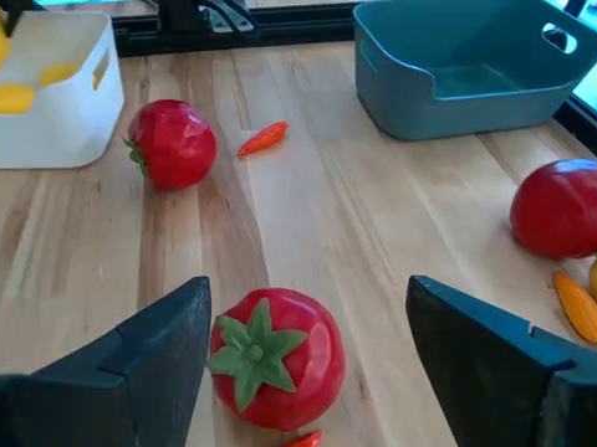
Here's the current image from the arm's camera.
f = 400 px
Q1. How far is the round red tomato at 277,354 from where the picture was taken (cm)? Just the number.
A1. 17.4

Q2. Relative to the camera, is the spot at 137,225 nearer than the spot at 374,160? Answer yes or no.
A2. yes

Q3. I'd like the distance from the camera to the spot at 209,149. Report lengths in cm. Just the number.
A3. 30.9

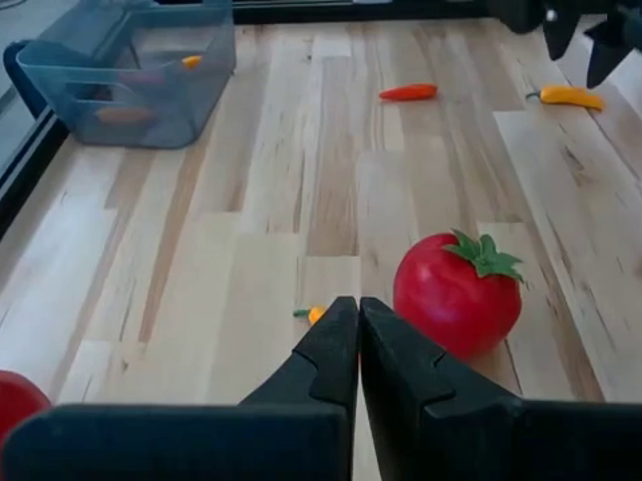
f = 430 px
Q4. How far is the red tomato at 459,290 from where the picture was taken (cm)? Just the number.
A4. 21.4

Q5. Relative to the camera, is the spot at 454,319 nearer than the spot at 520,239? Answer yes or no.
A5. yes

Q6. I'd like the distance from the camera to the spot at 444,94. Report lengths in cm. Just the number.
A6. 43.2

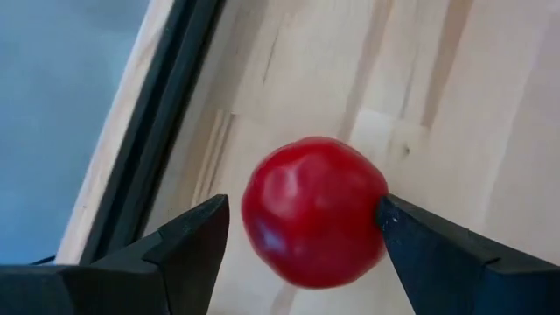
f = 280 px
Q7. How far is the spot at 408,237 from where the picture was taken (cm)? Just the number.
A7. 8.6

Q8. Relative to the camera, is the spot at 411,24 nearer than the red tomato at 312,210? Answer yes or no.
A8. no

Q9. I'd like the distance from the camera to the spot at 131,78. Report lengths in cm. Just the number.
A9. 15.1

